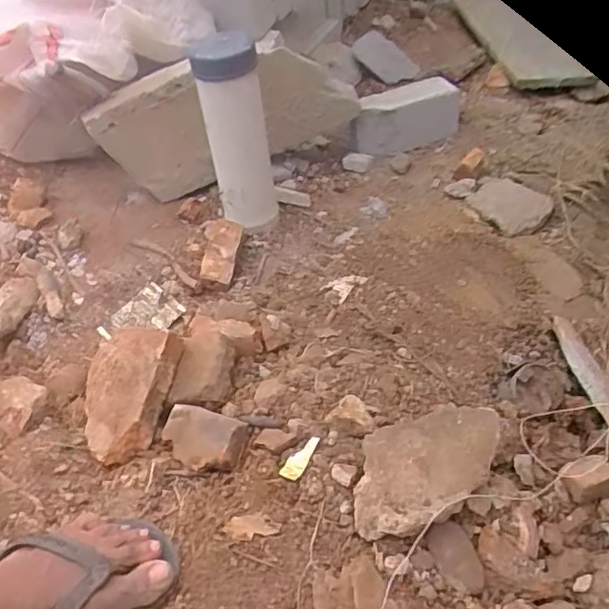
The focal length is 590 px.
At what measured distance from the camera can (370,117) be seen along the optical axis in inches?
40.33

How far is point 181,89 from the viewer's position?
0.911 m

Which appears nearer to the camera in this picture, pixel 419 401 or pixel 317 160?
pixel 419 401

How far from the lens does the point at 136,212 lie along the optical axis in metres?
1.084

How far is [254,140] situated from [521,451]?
1.852 ft

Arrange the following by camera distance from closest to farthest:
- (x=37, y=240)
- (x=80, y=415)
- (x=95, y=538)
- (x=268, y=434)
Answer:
(x=95, y=538) → (x=268, y=434) → (x=80, y=415) → (x=37, y=240)

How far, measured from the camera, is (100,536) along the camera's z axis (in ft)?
1.806

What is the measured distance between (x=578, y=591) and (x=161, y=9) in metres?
0.975

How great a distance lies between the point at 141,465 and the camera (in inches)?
25.54

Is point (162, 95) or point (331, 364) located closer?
point (331, 364)

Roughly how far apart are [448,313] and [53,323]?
568 mm

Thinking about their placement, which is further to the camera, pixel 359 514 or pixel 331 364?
pixel 331 364

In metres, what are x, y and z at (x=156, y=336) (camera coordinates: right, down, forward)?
(-0.173, 0.037, 0.697)

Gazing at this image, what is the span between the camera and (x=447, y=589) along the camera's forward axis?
0.533 metres

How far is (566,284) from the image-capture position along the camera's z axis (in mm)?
818

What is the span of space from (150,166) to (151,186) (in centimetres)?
4.2

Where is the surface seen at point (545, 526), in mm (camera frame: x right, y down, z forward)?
(238, 220, 588)

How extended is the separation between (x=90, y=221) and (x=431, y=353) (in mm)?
682

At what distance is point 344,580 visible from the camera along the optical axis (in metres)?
0.521

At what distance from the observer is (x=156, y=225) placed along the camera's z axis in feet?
3.364

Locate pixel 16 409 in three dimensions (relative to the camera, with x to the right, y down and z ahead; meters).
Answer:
(-0.337, 0.122, 0.696)

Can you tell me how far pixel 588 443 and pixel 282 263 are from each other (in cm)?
48.1

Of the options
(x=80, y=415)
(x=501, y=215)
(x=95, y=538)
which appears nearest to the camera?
(x=95, y=538)
